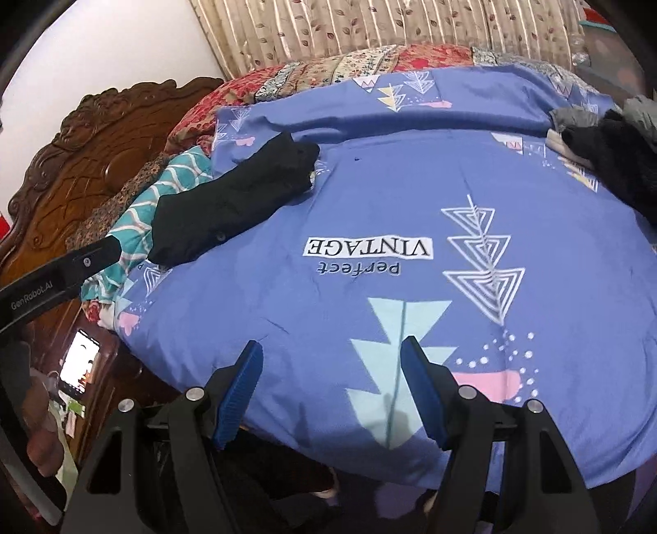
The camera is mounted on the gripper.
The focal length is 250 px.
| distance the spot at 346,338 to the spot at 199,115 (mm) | 959 |
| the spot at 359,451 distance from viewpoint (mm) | 188 |
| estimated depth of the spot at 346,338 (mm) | 252 |
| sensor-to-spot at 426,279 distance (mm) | 273 |
